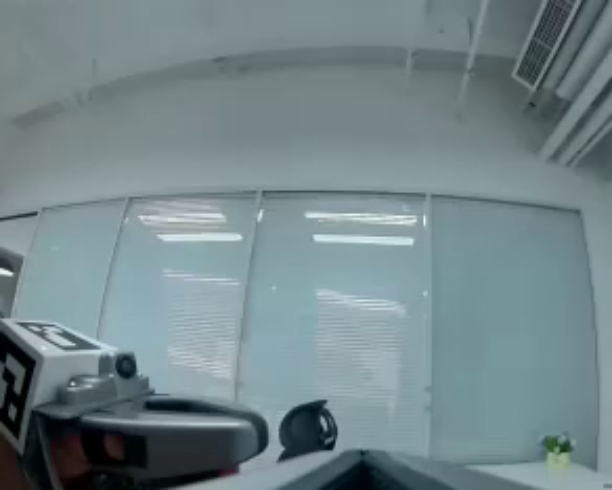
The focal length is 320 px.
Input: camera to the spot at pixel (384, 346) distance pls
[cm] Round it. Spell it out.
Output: one hundred sixty-nine centimetres
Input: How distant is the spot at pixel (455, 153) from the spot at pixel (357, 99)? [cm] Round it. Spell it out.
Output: eighty-four centimetres
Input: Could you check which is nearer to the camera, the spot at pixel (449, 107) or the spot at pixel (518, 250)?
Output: the spot at pixel (518, 250)
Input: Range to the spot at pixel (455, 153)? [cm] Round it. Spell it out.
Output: two hundred centimetres
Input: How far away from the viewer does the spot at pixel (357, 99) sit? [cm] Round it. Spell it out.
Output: two hundred thirty centimetres
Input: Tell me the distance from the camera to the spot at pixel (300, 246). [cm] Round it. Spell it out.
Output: two hundred two centimetres
